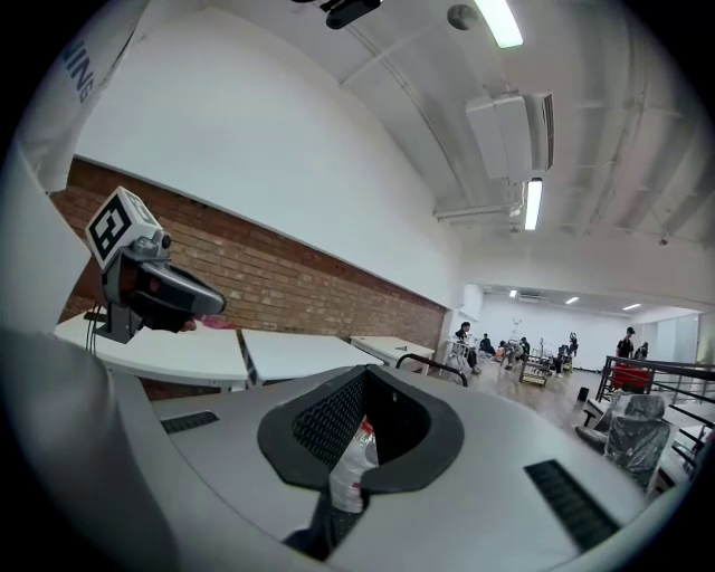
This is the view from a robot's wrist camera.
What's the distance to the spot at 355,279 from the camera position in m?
1.66 metres.

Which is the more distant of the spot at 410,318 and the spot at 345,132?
The spot at 410,318.

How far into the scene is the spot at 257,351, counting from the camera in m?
0.74 metres.

